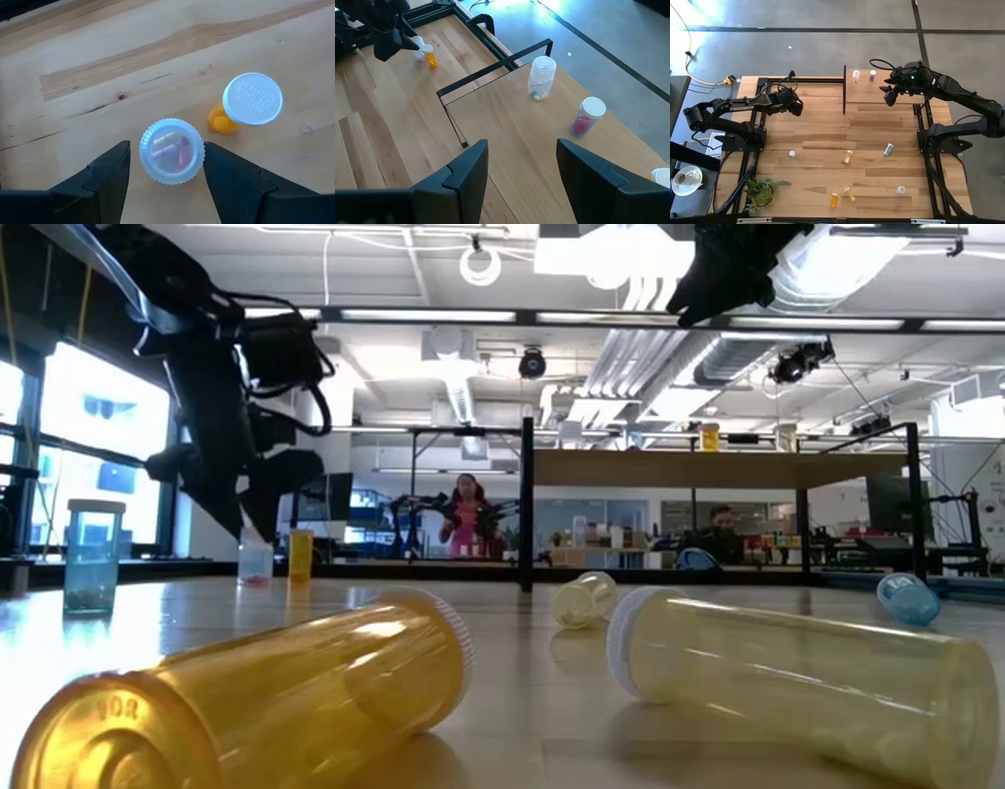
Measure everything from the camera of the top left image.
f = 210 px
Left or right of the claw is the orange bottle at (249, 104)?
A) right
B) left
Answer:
A
